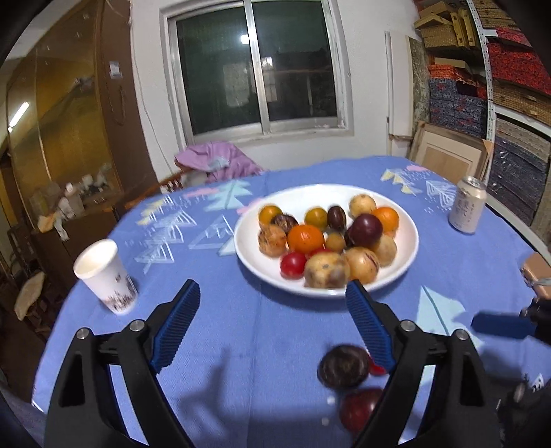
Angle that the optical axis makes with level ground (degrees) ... 33
